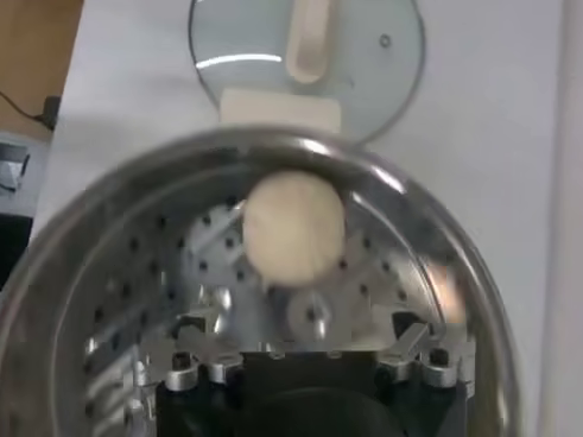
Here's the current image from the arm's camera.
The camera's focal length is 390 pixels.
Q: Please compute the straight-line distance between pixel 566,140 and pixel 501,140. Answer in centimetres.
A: Approx. 8.7 cm
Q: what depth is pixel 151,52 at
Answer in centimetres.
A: Approx. 45.0 cm
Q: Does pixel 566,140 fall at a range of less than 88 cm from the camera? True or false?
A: True
